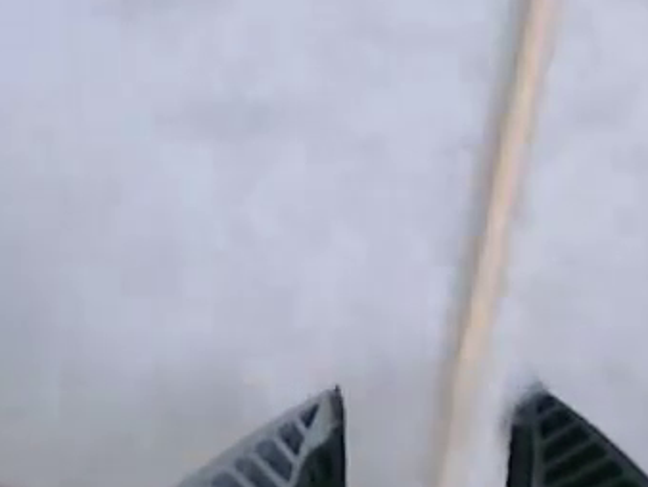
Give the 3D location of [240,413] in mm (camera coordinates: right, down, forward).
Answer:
(-17, 34, 175)

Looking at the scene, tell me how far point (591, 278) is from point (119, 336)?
0.09 meters

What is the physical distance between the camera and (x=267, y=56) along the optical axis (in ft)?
0.51

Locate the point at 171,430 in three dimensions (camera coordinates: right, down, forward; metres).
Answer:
(-0.031, 0.038, 0.178)

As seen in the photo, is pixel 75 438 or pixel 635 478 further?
pixel 75 438

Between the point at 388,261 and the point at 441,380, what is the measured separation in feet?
0.09

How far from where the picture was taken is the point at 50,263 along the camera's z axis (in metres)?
0.17

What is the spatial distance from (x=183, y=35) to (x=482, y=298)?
7.2 cm

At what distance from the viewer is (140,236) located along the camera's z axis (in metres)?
0.17

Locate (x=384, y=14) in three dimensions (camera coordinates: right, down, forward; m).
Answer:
(0.010, -0.039, 0.150)

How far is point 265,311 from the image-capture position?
16.8 centimetres

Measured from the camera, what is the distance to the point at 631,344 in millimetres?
159

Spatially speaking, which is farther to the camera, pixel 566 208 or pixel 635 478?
pixel 566 208

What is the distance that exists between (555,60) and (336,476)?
0.08m

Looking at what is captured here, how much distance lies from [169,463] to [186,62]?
0.264 feet

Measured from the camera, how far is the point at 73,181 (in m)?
0.17

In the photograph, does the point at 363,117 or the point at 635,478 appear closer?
the point at 635,478

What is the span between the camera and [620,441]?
166 mm

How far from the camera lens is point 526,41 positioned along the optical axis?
5.85 inches

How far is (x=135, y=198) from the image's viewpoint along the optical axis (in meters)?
0.17
